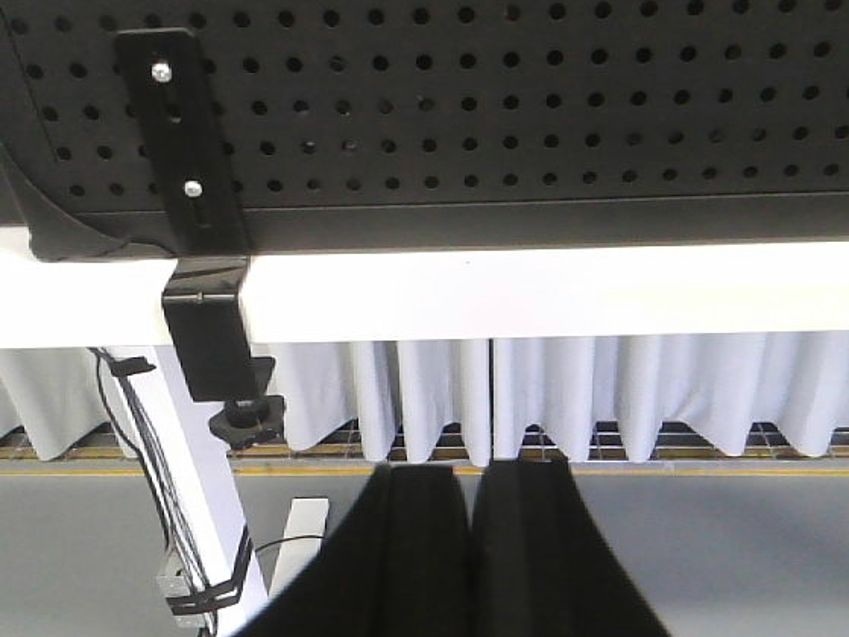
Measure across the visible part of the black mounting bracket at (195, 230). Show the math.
Physical span ≈ 18.4 cm
Edge pixels: (152, 29), (242, 445)
Span in the image = √((242 - 152)² + (445 - 29)²) = 426 px
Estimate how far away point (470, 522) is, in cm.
10.6
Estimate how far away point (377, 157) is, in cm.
30.1
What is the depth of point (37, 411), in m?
1.366
